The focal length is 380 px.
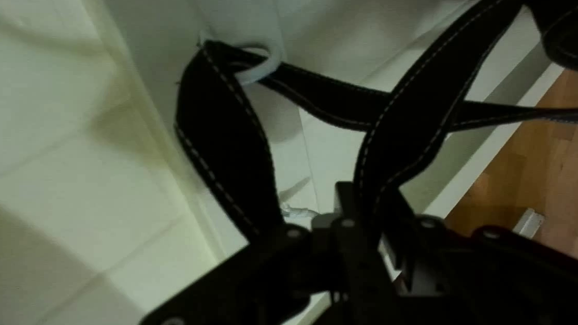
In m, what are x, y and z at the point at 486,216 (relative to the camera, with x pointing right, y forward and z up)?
(0.896, 1.710, -0.247)

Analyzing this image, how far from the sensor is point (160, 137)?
0.20 m

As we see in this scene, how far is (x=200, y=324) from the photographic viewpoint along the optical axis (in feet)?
0.27

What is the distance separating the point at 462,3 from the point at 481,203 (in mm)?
1500

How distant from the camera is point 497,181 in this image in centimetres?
155.7

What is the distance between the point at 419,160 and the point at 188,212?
15.8 centimetres

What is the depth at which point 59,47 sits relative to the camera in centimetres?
16.9

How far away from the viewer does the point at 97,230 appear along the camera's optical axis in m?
0.21

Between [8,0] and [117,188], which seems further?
[117,188]

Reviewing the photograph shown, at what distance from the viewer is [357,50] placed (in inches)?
12.22

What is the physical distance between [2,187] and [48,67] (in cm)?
5.8

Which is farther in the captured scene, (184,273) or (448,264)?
(184,273)

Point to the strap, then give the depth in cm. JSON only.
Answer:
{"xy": [406, 109], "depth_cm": 15.0}

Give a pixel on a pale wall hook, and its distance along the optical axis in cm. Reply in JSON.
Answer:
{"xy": [261, 68], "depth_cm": 17.3}

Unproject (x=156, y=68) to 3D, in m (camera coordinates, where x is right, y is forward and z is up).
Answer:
(-0.062, 0.180, 0.044)

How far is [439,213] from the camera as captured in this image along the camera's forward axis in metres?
0.48

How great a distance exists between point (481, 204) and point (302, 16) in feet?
5.55

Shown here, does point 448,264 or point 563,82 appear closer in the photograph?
point 448,264

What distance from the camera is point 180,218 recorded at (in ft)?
0.81
